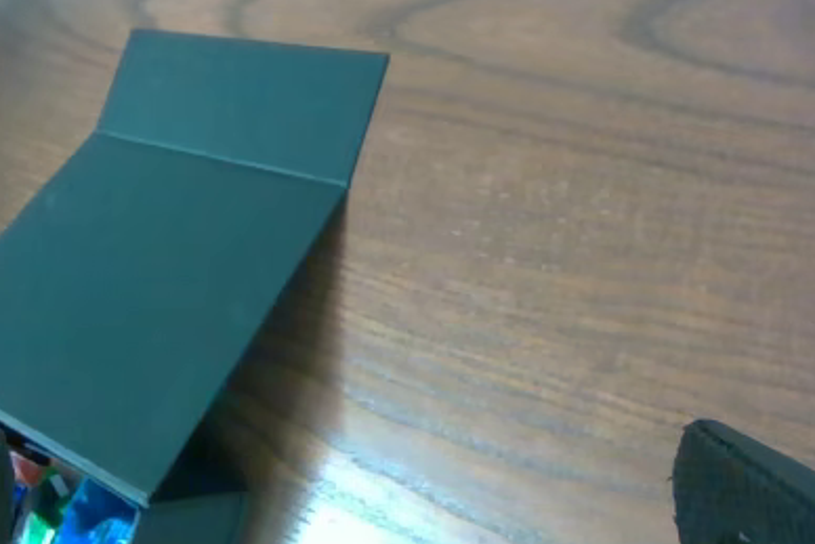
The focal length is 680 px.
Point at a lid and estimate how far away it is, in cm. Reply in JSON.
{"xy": [85, 335], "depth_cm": 34.9}
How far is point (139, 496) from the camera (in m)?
0.28
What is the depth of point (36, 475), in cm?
34.8
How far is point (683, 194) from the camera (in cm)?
29.4
